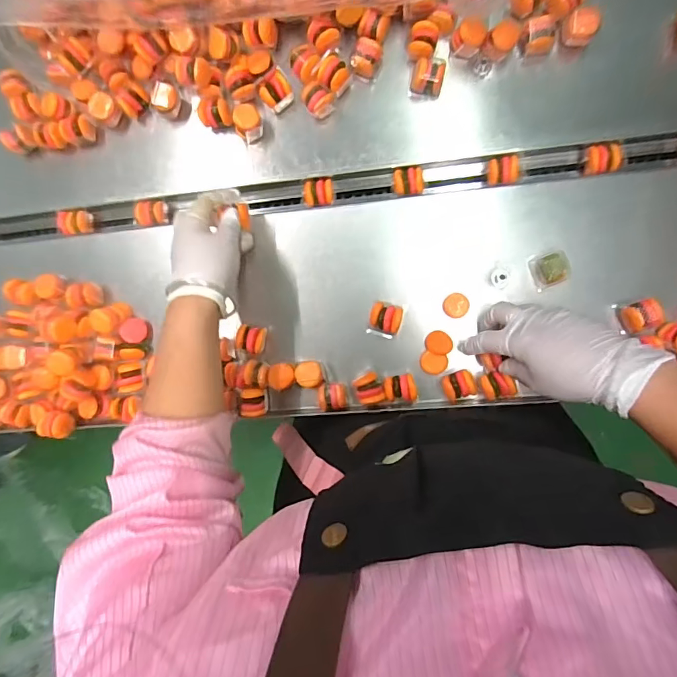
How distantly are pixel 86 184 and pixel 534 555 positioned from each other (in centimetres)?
59.1

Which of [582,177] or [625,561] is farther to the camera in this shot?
[582,177]

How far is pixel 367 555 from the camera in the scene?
0.804 ft

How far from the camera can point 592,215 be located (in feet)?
1.630

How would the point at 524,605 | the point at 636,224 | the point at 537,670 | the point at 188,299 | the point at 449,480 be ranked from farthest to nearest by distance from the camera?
the point at 636,224, the point at 188,299, the point at 449,480, the point at 524,605, the point at 537,670

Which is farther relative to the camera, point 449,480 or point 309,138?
point 309,138

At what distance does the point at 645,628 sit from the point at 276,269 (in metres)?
0.422

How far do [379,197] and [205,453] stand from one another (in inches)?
13.34

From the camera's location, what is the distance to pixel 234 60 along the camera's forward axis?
50.4 cm

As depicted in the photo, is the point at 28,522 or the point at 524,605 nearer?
the point at 524,605

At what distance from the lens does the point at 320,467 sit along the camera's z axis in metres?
0.459

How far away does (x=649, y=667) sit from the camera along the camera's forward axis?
0.207 m

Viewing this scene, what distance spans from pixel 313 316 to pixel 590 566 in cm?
35.3

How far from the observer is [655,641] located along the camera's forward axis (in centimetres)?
21.1

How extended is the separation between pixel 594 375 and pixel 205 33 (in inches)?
20.38

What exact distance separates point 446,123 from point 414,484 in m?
0.418

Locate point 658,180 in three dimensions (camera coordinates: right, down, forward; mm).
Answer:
(327, -162, 472)

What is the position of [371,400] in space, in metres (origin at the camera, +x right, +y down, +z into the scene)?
(0.035, 0.066, 0.489)

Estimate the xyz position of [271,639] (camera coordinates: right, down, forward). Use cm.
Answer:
(-3.2, 14.1, 21.4)

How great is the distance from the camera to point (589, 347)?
381mm

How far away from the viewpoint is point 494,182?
1.633 feet

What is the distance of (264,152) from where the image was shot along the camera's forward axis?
0.518 meters

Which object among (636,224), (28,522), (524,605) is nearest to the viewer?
(524,605)
